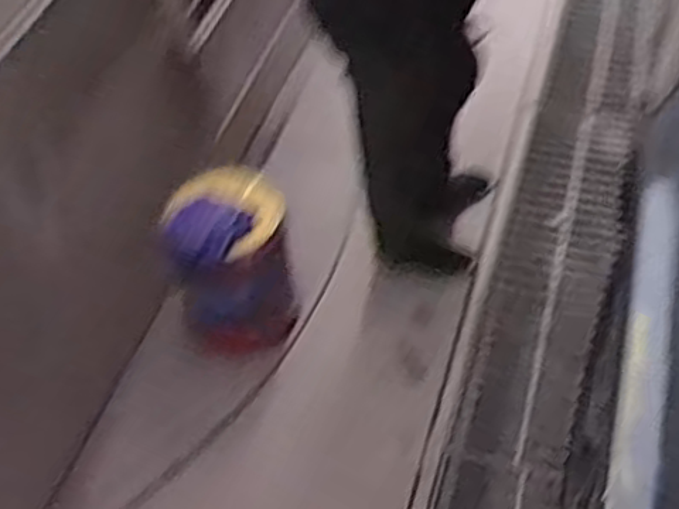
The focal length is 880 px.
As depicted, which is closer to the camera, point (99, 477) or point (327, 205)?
point (99, 477)

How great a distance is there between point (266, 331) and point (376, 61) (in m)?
0.611

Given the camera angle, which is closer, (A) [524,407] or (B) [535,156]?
(A) [524,407]

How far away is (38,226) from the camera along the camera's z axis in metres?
1.649

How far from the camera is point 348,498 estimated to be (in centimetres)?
176.4

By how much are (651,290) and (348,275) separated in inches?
42.90

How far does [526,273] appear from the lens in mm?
2042

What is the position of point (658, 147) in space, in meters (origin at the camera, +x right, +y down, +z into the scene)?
(0.397, -0.133, 1.105)

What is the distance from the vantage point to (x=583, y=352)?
1871 mm

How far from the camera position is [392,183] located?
6.356 feet

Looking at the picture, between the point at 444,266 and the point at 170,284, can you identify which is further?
the point at 444,266

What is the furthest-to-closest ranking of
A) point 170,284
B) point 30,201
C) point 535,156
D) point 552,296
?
point 535,156
point 552,296
point 170,284
point 30,201

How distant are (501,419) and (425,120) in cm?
64.1

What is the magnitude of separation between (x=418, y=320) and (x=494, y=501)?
1.427ft

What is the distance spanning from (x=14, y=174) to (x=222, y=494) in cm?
73.2

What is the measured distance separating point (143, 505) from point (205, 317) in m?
0.388

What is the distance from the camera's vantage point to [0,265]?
1.608 m

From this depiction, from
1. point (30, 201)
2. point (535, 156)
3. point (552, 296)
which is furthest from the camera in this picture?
point (535, 156)

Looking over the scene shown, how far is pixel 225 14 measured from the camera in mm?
1900

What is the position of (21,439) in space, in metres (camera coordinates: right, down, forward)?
(-0.600, 0.349, 1.668)

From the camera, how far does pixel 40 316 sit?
1.687 metres

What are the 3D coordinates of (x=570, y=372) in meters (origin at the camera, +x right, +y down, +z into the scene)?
(0.486, 0.248, 1.864)

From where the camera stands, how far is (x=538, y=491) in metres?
1.697
